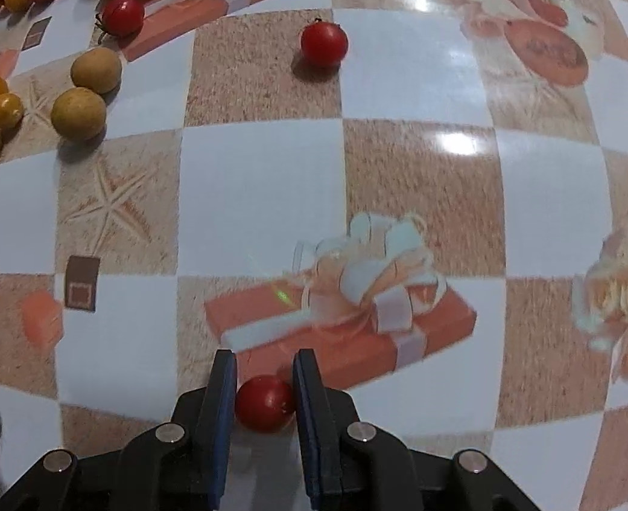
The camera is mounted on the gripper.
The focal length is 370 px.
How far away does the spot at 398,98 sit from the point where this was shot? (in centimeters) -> 14.5
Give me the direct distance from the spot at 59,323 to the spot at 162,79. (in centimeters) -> 12.6
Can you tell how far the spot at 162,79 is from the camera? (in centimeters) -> 15.0
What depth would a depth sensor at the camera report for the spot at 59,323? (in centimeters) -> 14.2
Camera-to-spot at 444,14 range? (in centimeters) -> 14.9
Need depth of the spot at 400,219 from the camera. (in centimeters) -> 14.0
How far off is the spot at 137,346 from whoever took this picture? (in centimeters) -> 14.0
